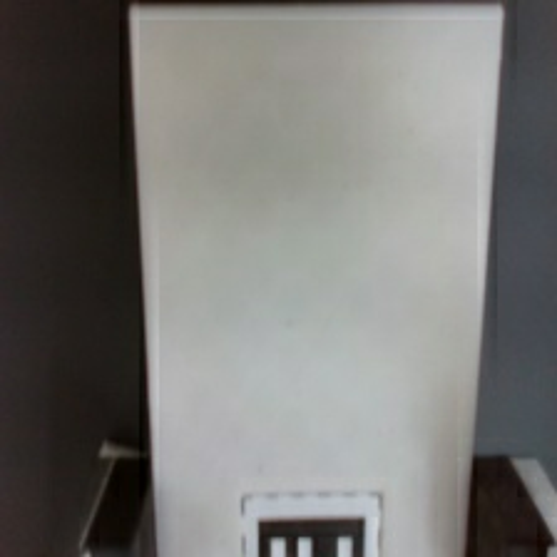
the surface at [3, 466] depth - 137 millimeters
